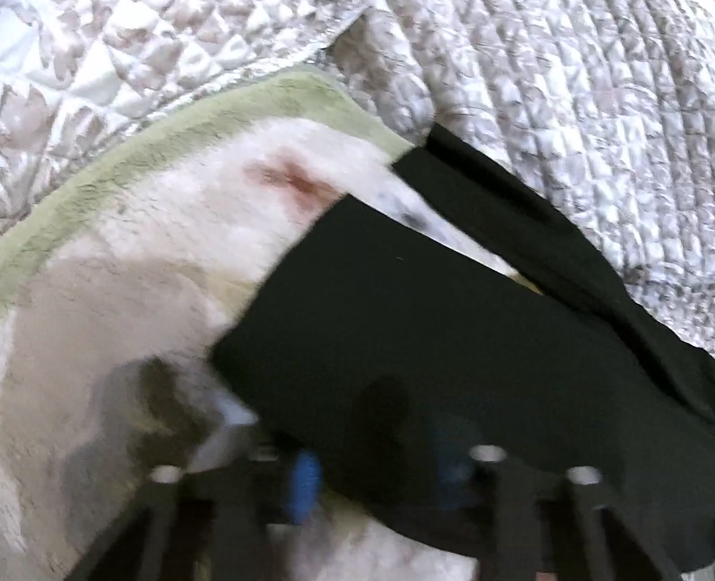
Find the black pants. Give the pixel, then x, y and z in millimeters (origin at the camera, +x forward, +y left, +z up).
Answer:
(431, 322), at (149, -34, -15)

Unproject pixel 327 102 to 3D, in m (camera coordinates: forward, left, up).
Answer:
(0.262, 0.029, 0.170)

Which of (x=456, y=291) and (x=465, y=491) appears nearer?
(x=465, y=491)

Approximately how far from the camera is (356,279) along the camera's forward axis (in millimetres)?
151

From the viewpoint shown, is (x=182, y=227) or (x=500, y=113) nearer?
(x=182, y=227)

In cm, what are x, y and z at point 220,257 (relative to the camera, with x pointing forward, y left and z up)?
(12.6, 5.6, 1.4)

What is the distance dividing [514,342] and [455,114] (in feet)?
0.829

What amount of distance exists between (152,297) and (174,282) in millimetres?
11

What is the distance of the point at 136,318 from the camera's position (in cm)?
9.7

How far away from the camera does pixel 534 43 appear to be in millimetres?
235

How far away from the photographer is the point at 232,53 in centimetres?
19.0

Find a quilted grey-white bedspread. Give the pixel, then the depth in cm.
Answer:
[564, 70], 24.2 cm

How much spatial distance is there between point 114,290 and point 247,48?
0.222m

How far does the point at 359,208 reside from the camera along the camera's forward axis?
0.188 m

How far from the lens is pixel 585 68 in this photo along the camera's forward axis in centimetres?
23.4

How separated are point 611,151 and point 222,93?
0.397 meters

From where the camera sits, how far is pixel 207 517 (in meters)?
0.061

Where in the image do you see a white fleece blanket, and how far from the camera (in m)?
(109, 284), 0.097 m

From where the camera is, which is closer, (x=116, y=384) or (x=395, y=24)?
(x=116, y=384)

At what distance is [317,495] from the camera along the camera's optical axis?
93 millimetres
